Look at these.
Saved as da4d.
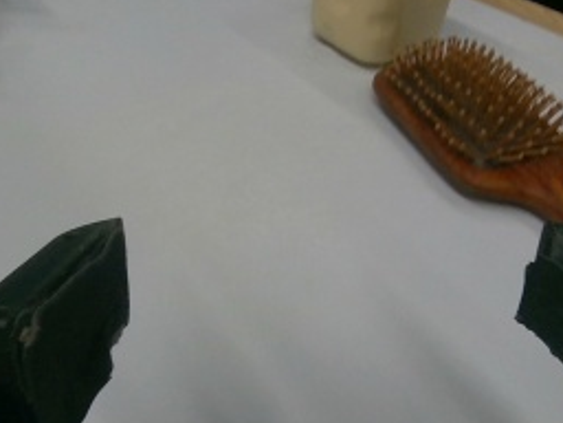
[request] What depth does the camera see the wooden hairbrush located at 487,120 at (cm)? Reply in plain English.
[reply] The distance from the camera to the wooden hairbrush located at 487,120 is 26.7 cm.
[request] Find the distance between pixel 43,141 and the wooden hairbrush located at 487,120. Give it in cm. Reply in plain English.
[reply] The segment joining pixel 43,141 and the wooden hairbrush located at 487,120 has a length of 26.1 cm.
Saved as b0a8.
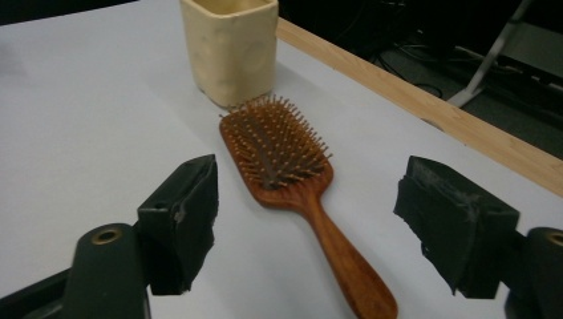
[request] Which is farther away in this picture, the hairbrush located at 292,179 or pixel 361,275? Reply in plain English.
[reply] Of the pair the hairbrush located at 292,179 and pixel 361,275, the one farther out is the hairbrush located at 292,179.
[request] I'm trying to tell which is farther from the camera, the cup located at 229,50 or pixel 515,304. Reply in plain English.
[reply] Of the cup located at 229,50 and pixel 515,304, the camera is farther from the cup located at 229,50.
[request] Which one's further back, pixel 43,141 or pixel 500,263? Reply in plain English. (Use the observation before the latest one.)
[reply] Between pixel 43,141 and pixel 500,263, the greater distance from the camera belongs to pixel 43,141.
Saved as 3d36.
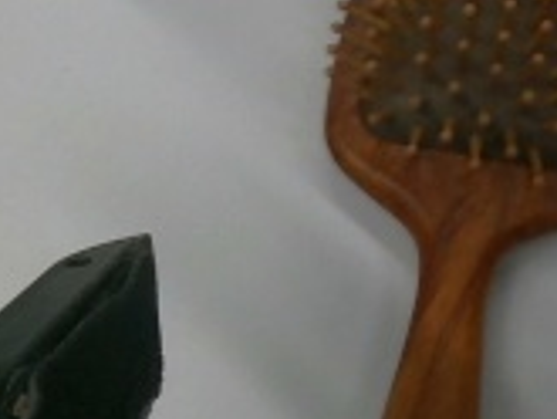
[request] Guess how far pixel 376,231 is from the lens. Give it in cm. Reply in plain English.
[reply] Pixel 376,231 lies at roughly 19.4 cm from the camera.
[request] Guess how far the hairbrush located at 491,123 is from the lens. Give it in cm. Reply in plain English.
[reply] From the viewpoint of this photo, the hairbrush located at 491,123 is 17.6 cm away.
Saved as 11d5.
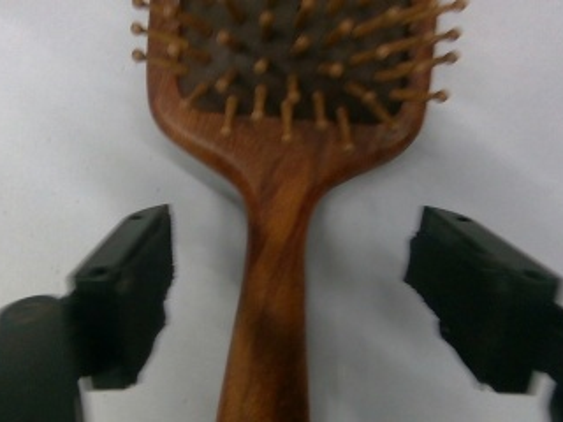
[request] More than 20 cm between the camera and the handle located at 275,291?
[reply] no
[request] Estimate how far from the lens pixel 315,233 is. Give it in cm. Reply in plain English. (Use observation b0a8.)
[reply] The depth of pixel 315,233 is 23.0 cm.
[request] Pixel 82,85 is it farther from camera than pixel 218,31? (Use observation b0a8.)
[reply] yes
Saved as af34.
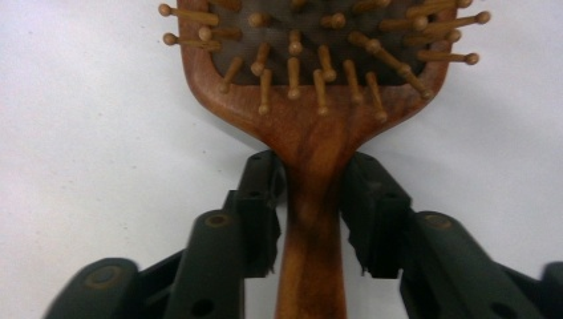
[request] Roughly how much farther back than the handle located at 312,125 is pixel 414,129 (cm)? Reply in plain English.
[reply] Pixel 414,129 is farther from the camera than the handle located at 312,125 by 2.6 cm.
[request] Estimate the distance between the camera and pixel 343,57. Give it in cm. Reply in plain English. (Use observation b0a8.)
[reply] The distance from the camera to pixel 343,57 is 48.6 cm.
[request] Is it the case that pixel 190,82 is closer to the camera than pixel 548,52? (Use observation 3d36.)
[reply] no
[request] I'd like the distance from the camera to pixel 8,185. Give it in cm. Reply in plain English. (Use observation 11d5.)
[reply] The camera sees pixel 8,185 at a depth of 11.2 cm.
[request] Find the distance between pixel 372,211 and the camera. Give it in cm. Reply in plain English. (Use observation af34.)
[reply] The z-distance from the camera to pixel 372,211 is 6.7 cm.
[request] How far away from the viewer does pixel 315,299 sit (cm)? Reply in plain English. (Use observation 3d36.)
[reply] Pixel 315,299 lies at roughly 18.9 cm from the camera.
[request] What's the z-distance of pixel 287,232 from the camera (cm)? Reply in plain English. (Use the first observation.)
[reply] The camera sees pixel 287,232 at a depth of 24.5 cm.
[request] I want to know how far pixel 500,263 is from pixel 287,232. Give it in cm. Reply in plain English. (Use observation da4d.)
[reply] Measured point to point, pixel 500,263 and pixel 287,232 are 10.6 cm apart.
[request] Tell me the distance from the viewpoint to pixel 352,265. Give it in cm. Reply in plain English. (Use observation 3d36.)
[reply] The image puts pixel 352,265 at a depth of 19.1 cm.
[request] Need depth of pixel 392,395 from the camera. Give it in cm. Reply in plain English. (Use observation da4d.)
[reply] Along the camera's viewing axis, pixel 392,395 is 18.7 cm out.
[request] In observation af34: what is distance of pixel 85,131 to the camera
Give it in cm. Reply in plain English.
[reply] Looking through the camera, pixel 85,131 is about 9.8 cm away.
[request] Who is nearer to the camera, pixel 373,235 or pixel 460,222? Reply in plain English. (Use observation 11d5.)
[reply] Checking pixel 373,235 against pixel 460,222, the one with less depth is pixel 460,222.
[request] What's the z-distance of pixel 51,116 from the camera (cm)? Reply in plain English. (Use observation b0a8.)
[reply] The camera's distance to pixel 51,116 comes out to 31.8 cm.
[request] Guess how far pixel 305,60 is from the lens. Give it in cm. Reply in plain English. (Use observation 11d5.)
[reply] The range from the camera to pixel 305,60 is 8.2 cm.
